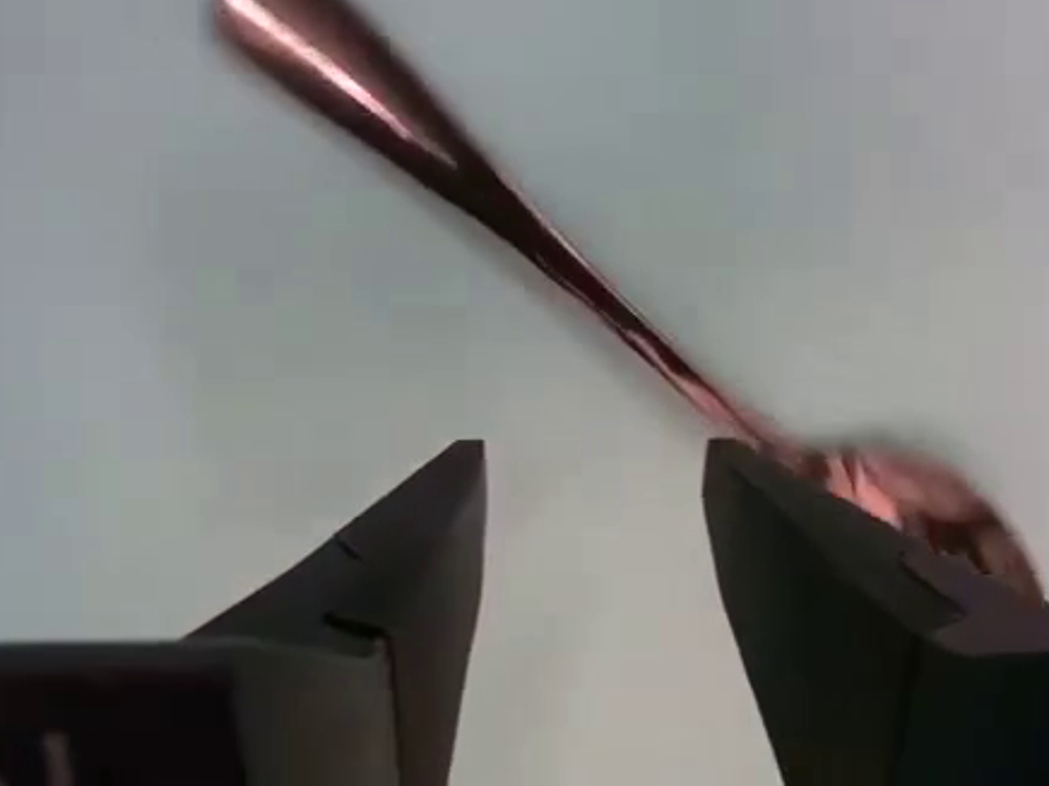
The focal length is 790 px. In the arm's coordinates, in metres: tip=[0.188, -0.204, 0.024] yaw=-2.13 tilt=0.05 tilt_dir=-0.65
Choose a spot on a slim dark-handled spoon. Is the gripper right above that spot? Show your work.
Slim dark-handled spoon: at (593, 304)
Spot straight below the gripper: (601, 402)
Offset right in the picture: about -0.002 m
Offset up in the picture: about 0.018 m
Picture right, in the arm's axes = (cos(yaw), sin(yaw)) = (cos(-2.13), sin(-2.13)) = (-0.531, -0.848)
Picture up, in the arm's axes = (-sin(yaw), cos(yaw)) = (0.848, -0.531)
Move = offset right * picture right + offset up * picture up = -0.002 * (-0.531, -0.848) + 0.018 * (0.848, -0.531) = (0.016, -0.008) m
Goal = tip + move = (0.188, -0.204) + (0.016, -0.008) = (0.204, -0.212) m
Distance to move = sqrt(0.016^2 + (-0.008)^2) = 0.018 m
Lined up (within 0.02 m)? 0.018 < 0.02, so yes
